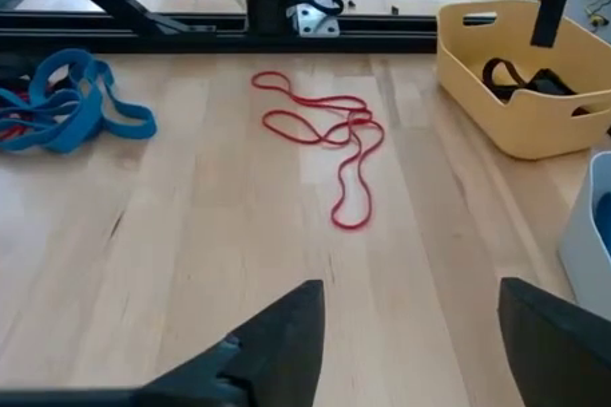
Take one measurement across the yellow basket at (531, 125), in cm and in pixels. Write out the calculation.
Physical size ≈ 21.4 cm
Opposite edges: (437, 21), (606, 129)
Size in pixels = √((606 − 437)² + (129 − 21)²) = 201 px
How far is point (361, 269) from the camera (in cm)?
32.6
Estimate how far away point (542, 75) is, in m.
0.46
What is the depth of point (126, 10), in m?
0.49
